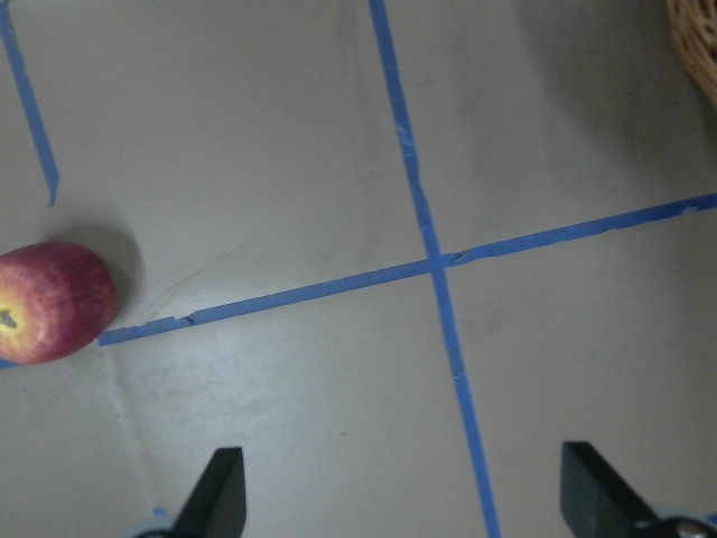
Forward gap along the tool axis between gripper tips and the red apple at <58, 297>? Around 6.2 inches
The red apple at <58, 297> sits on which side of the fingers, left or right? Left
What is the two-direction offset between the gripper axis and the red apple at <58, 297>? Left: 7.7 inches, up: 0.9 inches
